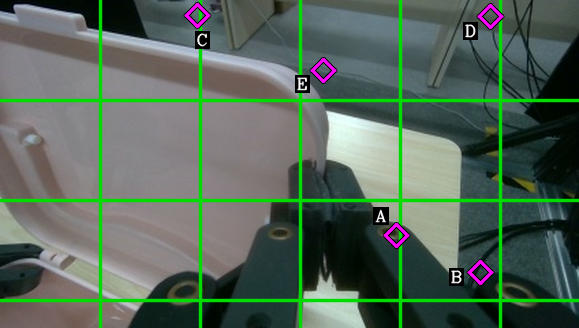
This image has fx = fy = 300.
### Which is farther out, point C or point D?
Point C

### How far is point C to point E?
Approx. 3.6 feet

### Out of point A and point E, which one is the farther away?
Point E

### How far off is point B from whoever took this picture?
Approx. 2.9 feet

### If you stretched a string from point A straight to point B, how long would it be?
Approx. 3.4 feet

